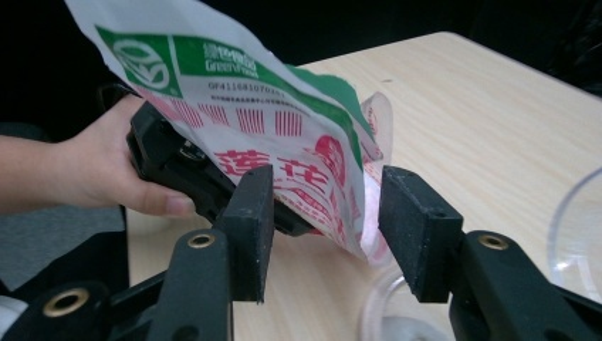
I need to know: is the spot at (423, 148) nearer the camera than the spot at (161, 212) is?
Nope.
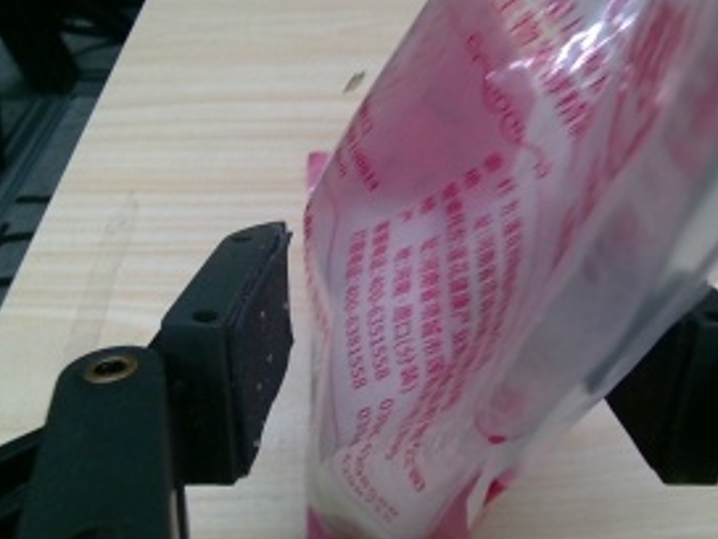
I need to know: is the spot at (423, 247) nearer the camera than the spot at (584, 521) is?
Yep.
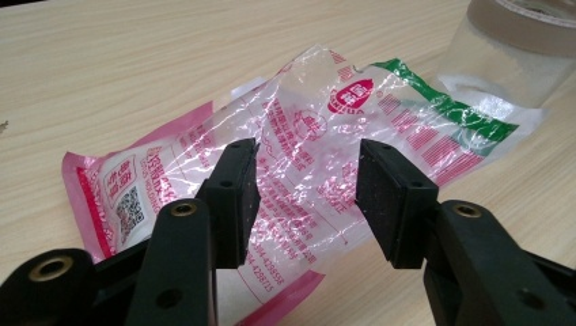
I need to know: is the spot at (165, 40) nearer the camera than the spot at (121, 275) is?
Nope.
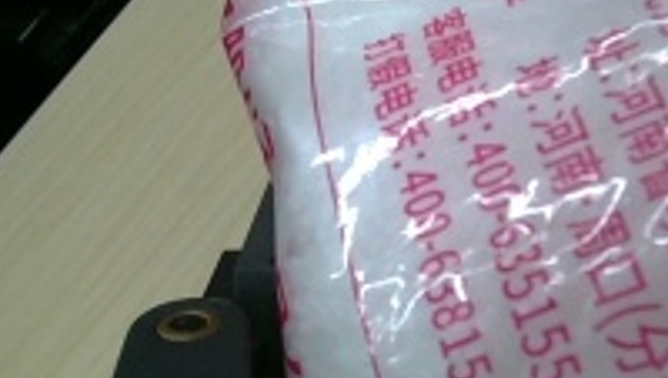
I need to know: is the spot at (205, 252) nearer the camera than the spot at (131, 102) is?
Yep.
